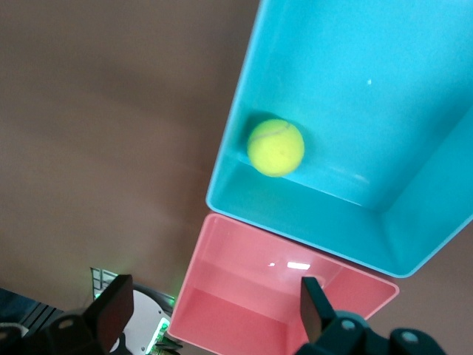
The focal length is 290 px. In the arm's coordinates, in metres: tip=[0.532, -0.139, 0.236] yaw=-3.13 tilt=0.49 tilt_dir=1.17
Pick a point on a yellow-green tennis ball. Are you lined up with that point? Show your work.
Yellow-green tennis ball: at (275, 142)
Going straight down, the gripper lands at: (261, 146)
Gap right in the image ~ 0.016 m
Gap up in the image ~ 0.006 m
Image right, in the arm's axes = (cos(yaw), sin(yaw)) = (cos(-3.13), sin(-3.13)) = (-1.000, -0.012)
Image up, in the arm's axes = (-sin(yaw), cos(yaw)) = (0.012, -1.000)
Move = gap right * image right + gap up * image up = 0.016 * (-1.000, -0.012) + 0.006 * (0.012, -1.000) = (-0.016, -0.006) m
Goal = tip + move = (0.532, -0.139) + (-0.016, -0.006) = (0.516, -0.145) m
Distance to move = sqrt((-0.016)**2 + (-0.006)**2) = 0.017 m
Lined up (within 0.02 m)? 0.017 < 0.02, so yes
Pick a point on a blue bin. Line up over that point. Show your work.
Blue bin: at (372, 77)
Going straight down, the gripper lands at: (261, 146)
Gap right in the image ~ 0.111 m
Gap up in the image ~ 0.066 m
Image right, in the arm's axes = (cos(yaw), sin(yaw)) = (cos(-3.13), sin(-3.13)) = (-1.000, -0.012)
Image up, in the arm's axes = (-sin(yaw), cos(yaw)) = (0.012, -1.000)
Move = gap right * image right + gap up * image up = 0.111 * (-1.000, -0.012) + 0.066 * (0.012, -1.000) = (-0.110, -0.067) m
Goal = tip + move = (0.532, -0.139) + (-0.110, -0.067) = (0.422, -0.206) m
Distance to move = sqrt((-0.110)**2 + (-0.067)**2) = 0.129 m
Lined up before moving (within 0.02 m)? 0.129 >= 0.02, so no
